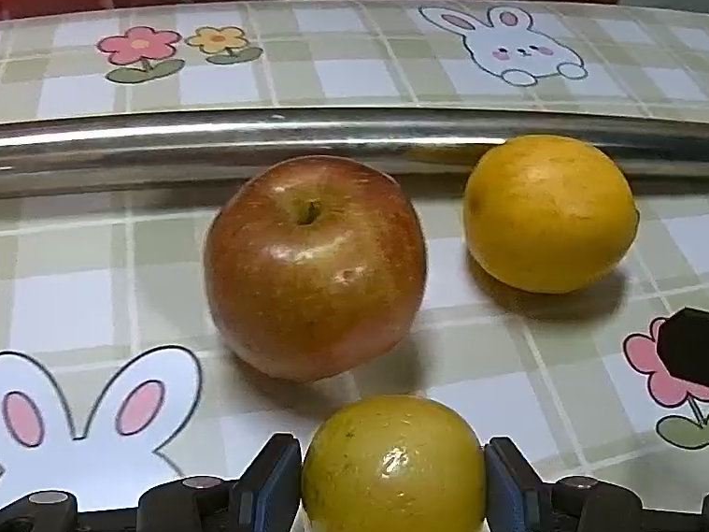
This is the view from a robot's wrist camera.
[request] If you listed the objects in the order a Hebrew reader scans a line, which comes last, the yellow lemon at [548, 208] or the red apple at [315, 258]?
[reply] The red apple.
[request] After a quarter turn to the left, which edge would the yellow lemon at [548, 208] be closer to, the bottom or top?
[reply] Top.
